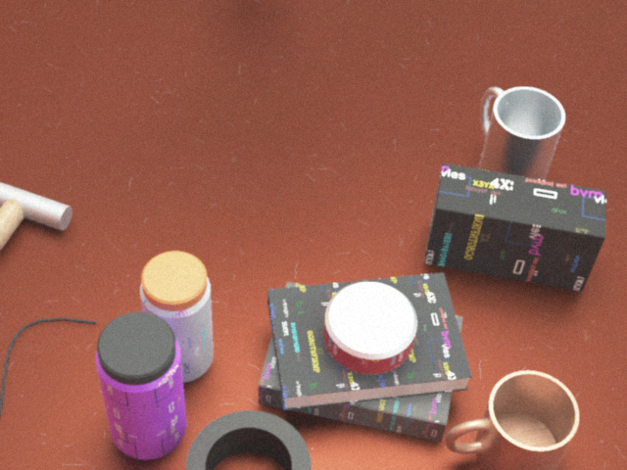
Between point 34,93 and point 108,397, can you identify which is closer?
point 108,397

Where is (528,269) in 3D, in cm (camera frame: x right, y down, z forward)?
(22.2, 3.6, 114.1)

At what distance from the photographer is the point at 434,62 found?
135.4 cm

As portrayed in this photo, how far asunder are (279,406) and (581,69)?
0.602m

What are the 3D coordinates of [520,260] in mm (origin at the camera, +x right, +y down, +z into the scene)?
(213, 27, 1132)

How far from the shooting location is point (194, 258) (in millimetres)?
983

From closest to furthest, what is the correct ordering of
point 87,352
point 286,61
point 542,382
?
point 542,382 → point 87,352 → point 286,61

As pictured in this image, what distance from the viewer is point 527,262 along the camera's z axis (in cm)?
113.2

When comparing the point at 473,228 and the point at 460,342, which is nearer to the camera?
the point at 460,342

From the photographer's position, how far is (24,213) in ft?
3.807

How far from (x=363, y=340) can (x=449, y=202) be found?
0.187 m

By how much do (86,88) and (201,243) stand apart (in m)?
0.268

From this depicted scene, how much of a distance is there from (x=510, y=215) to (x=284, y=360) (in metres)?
0.270

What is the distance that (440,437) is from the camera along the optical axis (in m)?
1.032

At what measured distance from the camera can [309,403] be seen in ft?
3.322

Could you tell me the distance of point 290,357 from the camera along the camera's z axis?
101.9 cm

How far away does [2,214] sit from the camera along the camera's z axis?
114.6cm

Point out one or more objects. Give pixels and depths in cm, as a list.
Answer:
- jar (181, 306): 96.1 cm
- mug (523, 419): 105.3 cm
